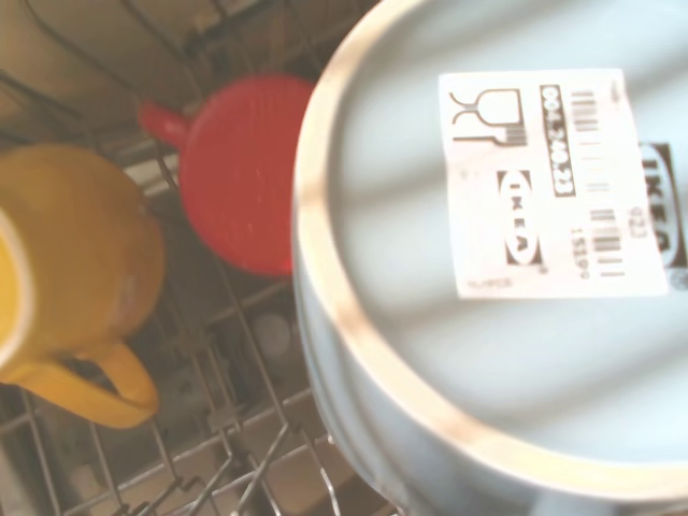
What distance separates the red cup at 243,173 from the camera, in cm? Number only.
25.1

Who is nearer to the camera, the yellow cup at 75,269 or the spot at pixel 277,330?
yellow cup at 75,269

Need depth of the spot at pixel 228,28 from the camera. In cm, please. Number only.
33.2

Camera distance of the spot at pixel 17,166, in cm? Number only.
25.7

